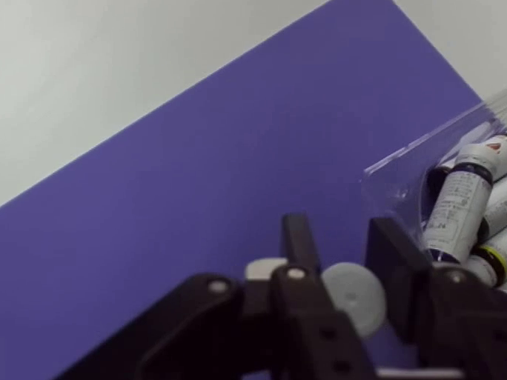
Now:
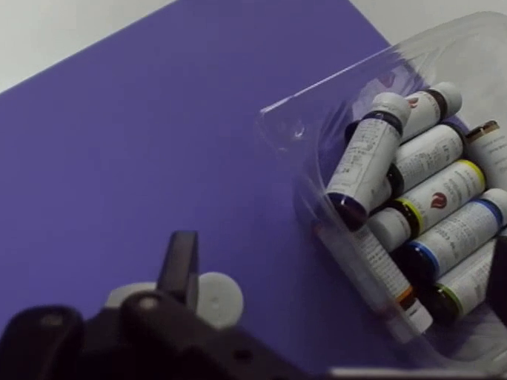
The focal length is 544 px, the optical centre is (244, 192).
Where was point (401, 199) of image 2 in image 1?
[485, 247]
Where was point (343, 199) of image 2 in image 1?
[440, 255]
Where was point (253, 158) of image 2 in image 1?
[339, 203]
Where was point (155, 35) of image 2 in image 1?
[241, 80]
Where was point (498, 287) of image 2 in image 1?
on the gripper
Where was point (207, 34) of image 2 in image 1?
[290, 77]
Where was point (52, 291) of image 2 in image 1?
hidden
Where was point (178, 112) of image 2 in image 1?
[266, 159]
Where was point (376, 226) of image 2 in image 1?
hidden
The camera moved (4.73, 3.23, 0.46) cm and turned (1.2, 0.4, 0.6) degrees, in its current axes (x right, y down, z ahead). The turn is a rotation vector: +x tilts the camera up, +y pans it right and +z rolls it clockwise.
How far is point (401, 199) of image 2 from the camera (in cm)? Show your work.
Match in image 1: (485, 247)
Lens distortion: small
Without the rotation = (485, 247) rotated by (-1.2, -0.4, -0.6) degrees = (482, 256)
Disparity in x = 482 − 401 = 81 px
Pixels from centre = 482 − 244 = 238 px
Depth = (focal length × move right − pixels from centre × move ahead) ÷ disparity = (544 × 4.73 − 238 × 0.46) ÷ 81 = (2573.12 − 109.48) ÷ 81 = 2463.64 ÷ 81 = 30.4 cm
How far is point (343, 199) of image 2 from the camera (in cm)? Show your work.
Match in image 1: (440, 255)
Lens distortion: small
Without the rotation = (440, 255) rotated by (-1.2, -0.4, -0.6) degrees = (437, 264)
Disparity in x = 437 − 343 = 94 px
Pixels from centre = 437 − 244 = 193 px
Depth = (focal length × move right − pixels from centre × move ahead) ÷ disparity = (544 × 4.73 − 193 × 0.46) ÷ 94 = (2573.12 − 88.78) ÷ 94 = 2484.34 ÷ 94 = 26.4 cm
